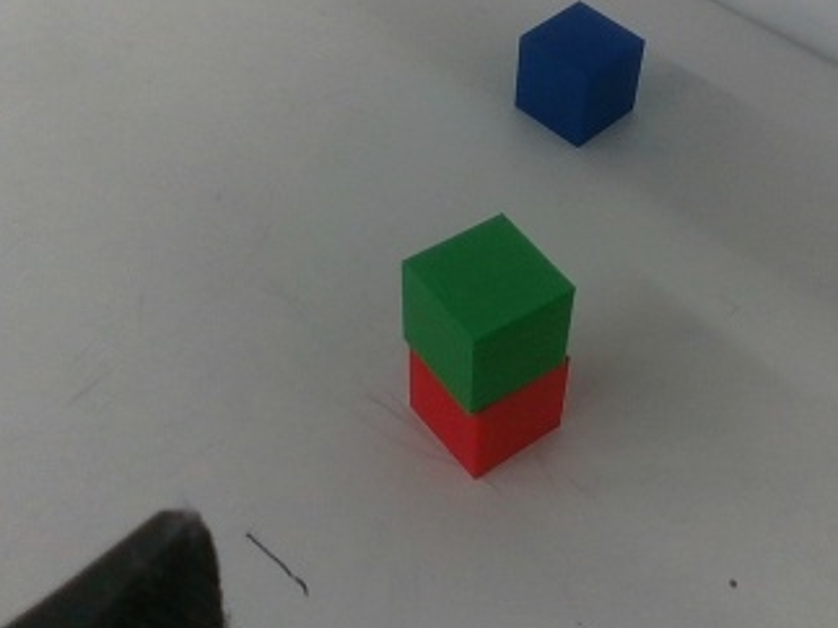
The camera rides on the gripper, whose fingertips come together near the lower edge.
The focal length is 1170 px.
Question: In order to align with the green cube at [489, 299], should the arm translate left or right?
Answer: Easy: left.

Question: Tell me whether the red cube at [489, 419] is left or right of the end effector.
Answer: It's left for the red cube at [489, 419].

